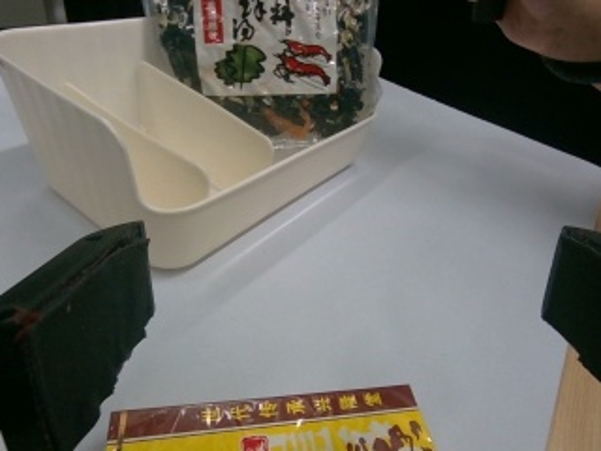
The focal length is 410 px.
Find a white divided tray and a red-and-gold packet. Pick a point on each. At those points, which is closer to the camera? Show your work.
White divided tray: at (151, 156), depth ≈ 22.0 cm
Red-and-gold packet: at (363, 418), depth ≈ 16.2 cm
Comparison: 16.2 < 22.0
Closer: red-and-gold packet
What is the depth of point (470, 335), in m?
0.24
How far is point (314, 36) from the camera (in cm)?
29.0
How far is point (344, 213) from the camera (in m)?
0.30
